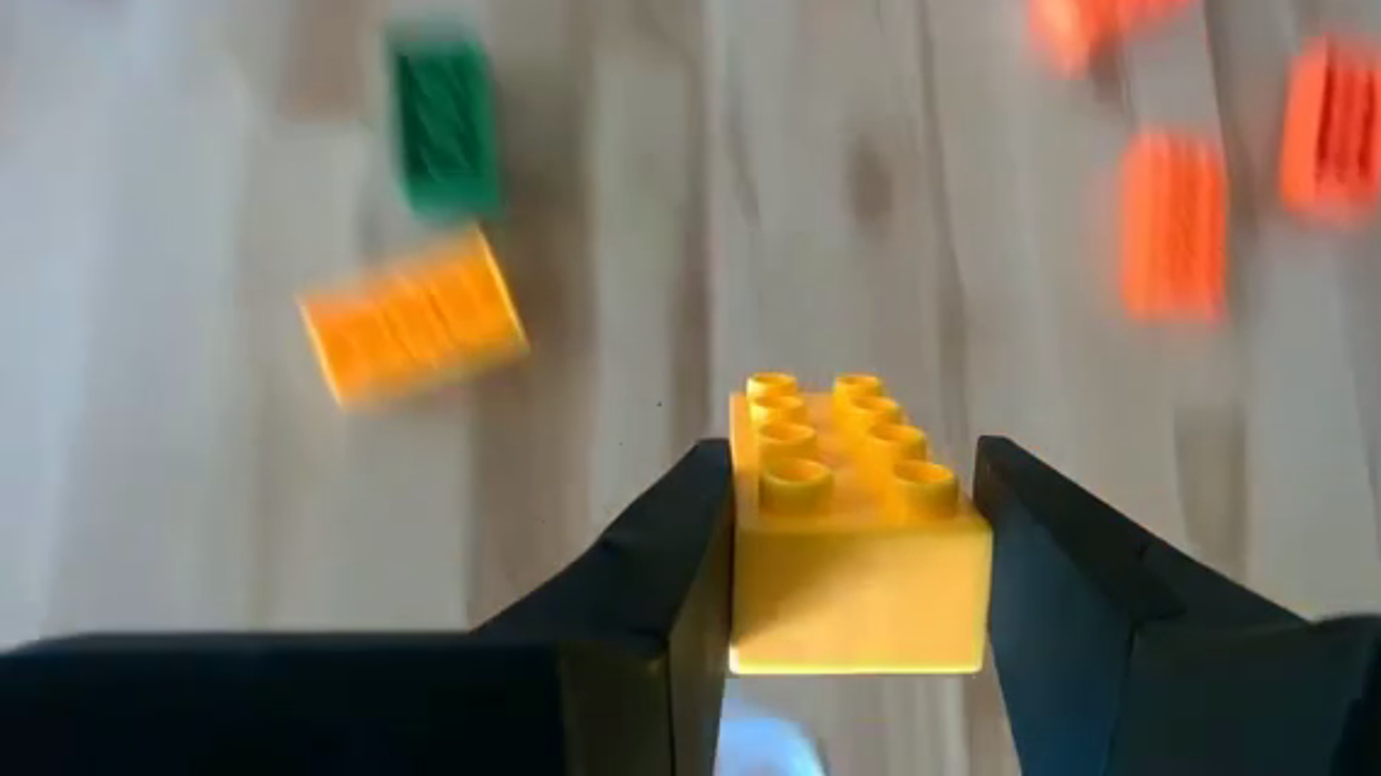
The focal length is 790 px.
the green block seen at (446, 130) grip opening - 0.034 meters
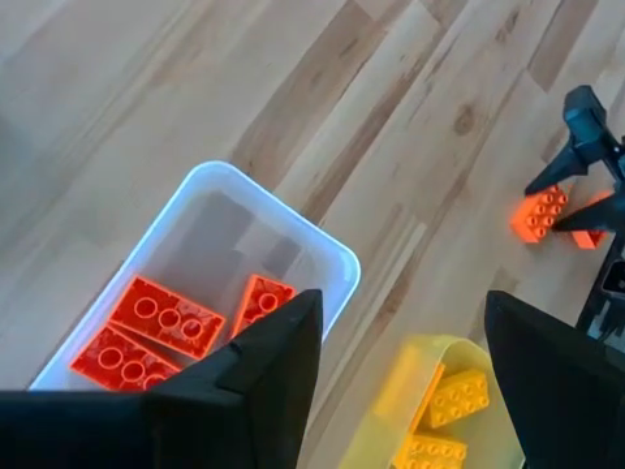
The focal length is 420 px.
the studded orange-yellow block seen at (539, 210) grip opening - 0.041 meters
